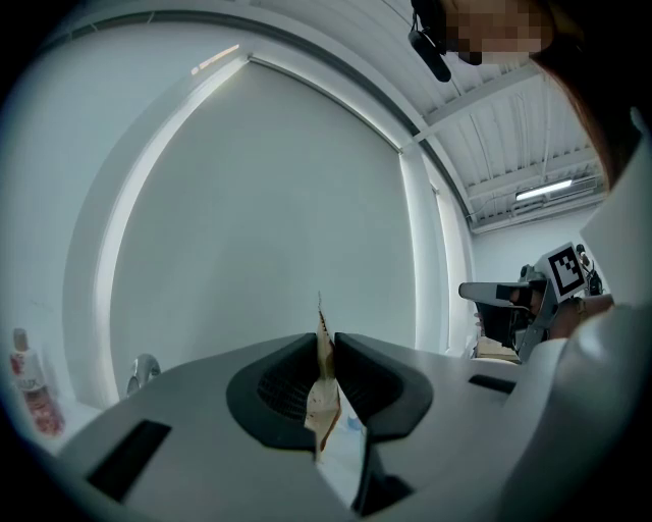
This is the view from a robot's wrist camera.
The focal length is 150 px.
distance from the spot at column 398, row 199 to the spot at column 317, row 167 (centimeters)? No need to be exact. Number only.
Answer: 80
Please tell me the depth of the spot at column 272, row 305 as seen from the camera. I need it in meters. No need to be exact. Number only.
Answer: 0.50
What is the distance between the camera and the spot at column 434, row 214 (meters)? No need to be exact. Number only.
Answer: 1.16
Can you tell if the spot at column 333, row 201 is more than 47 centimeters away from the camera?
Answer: Yes
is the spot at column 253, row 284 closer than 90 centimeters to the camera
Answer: Yes
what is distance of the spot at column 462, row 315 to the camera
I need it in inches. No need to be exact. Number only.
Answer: 60
